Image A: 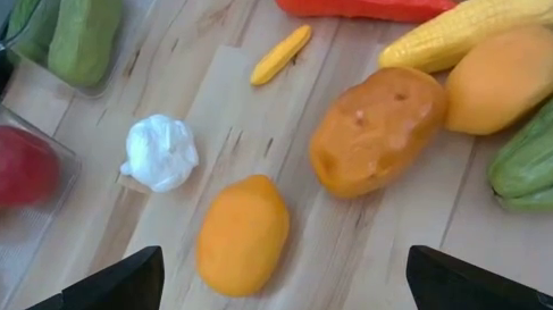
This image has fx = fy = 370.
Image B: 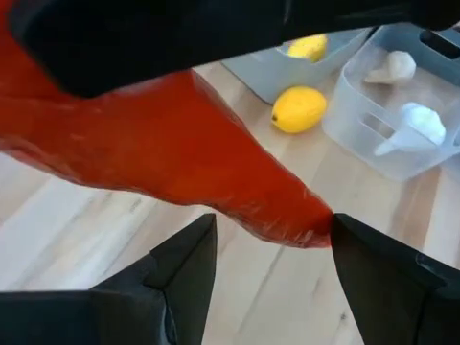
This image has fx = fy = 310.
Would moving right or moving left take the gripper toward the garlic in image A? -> Left
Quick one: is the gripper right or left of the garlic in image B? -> Left
